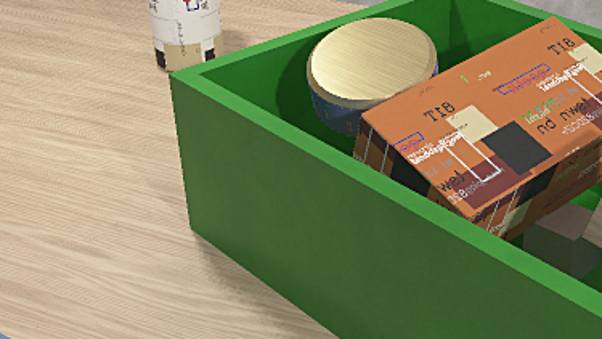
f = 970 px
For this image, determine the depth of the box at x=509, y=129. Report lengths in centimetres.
57.5
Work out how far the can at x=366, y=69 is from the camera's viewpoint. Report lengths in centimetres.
62.3
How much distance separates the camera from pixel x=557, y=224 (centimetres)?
60.9
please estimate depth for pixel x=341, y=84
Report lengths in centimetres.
61.8
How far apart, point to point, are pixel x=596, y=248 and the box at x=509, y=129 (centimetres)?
11.0
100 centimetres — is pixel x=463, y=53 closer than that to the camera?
yes
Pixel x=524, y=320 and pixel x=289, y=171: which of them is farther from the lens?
pixel x=289, y=171
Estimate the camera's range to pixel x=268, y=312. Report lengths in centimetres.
61.1
